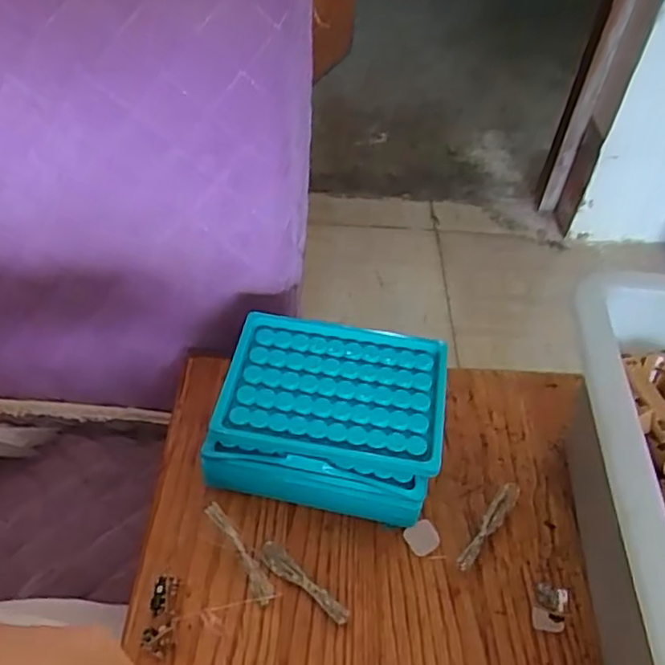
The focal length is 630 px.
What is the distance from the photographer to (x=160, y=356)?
48.7 centimetres

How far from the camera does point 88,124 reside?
37.4cm

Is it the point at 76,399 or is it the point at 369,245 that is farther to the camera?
the point at 369,245

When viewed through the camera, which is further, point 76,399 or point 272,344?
point 76,399

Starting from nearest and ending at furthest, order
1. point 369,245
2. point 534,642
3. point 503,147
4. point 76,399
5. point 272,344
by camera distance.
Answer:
point 534,642
point 272,344
point 76,399
point 369,245
point 503,147

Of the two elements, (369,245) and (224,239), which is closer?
(224,239)

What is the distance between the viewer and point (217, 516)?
0.354 metres

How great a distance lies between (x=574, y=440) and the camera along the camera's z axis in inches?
17.52

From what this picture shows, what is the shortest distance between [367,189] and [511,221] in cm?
39.9

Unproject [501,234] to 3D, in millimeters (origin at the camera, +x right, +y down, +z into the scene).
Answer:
(432, -249, 1616)

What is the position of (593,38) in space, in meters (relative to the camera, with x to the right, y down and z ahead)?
(0.667, -0.751, 1.615)

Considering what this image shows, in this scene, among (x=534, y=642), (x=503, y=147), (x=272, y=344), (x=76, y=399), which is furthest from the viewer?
(x=503, y=147)

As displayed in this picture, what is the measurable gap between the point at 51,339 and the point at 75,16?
227mm

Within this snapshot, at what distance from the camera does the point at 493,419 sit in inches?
17.95

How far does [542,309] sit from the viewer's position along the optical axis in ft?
4.580

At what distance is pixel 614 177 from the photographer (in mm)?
1508

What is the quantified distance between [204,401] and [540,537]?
9.37 inches

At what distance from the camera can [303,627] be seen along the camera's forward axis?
1.132 feet

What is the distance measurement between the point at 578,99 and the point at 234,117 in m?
1.554

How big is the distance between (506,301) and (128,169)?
123.4 centimetres

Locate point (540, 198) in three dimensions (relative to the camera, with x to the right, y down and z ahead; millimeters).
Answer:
(574, -368, 1742)

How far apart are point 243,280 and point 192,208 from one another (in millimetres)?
64

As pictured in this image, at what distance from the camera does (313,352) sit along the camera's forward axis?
412mm
